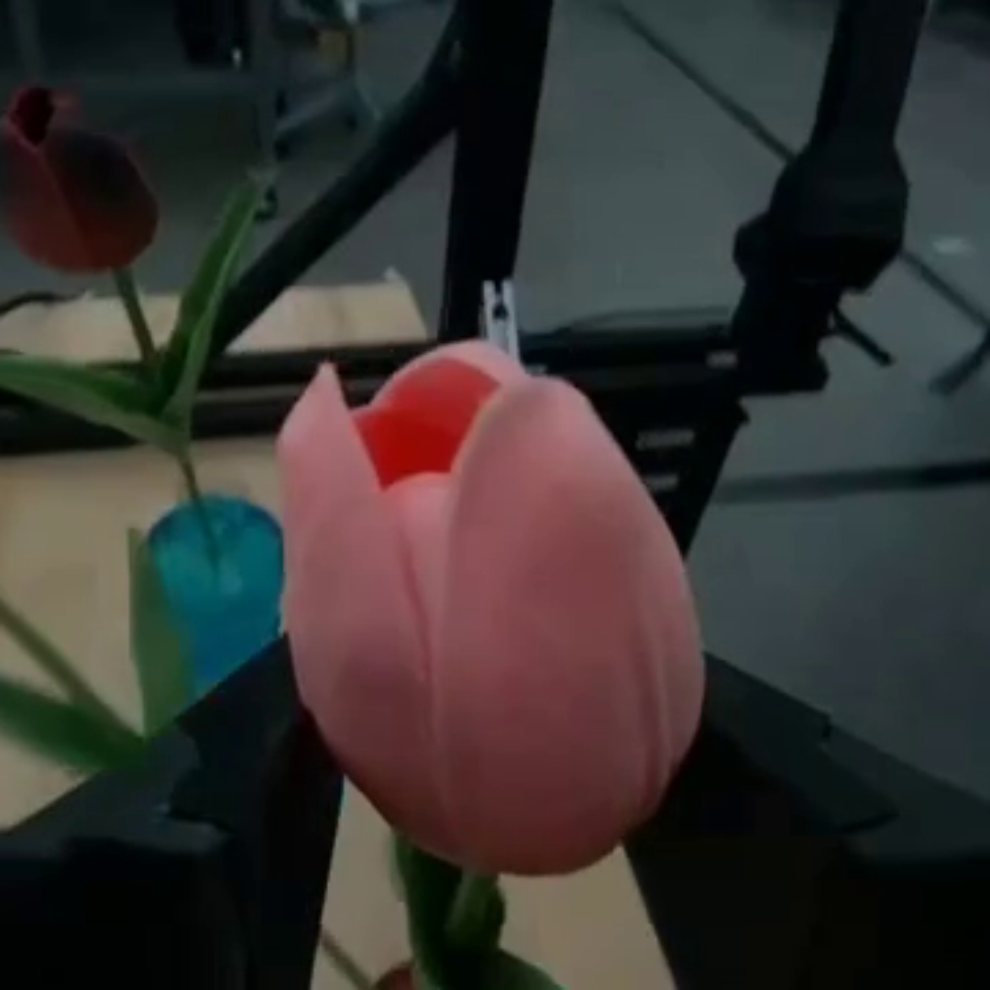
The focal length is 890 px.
The distance from the fingertips to the pink tulip is 0.037 meters.
